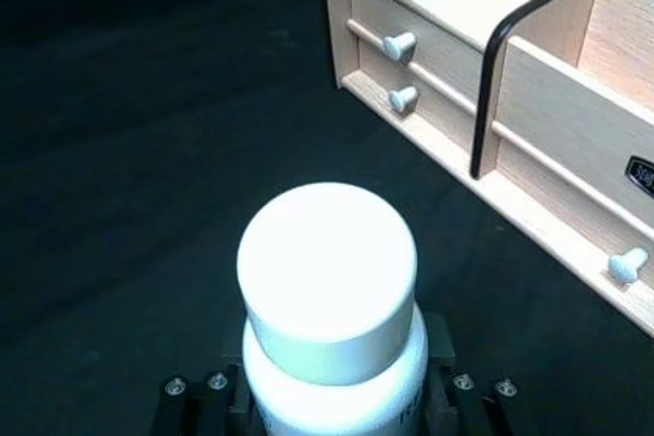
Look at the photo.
<question>how wide is the round white cap at (327,253), more than 57 mm?</question>
<answer>No</answer>
